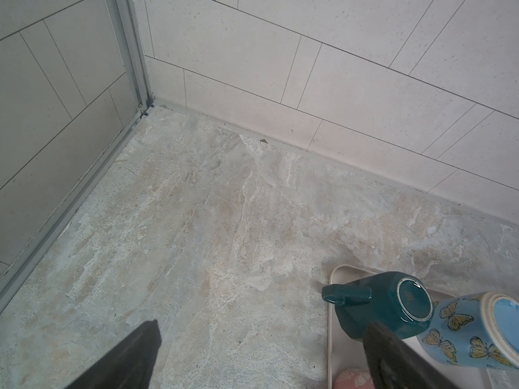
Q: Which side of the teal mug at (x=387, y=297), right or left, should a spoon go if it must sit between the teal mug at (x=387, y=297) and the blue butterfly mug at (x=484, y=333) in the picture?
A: Right
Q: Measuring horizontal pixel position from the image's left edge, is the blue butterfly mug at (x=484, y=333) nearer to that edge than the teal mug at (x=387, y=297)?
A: No
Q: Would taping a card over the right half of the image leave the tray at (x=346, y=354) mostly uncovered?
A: No
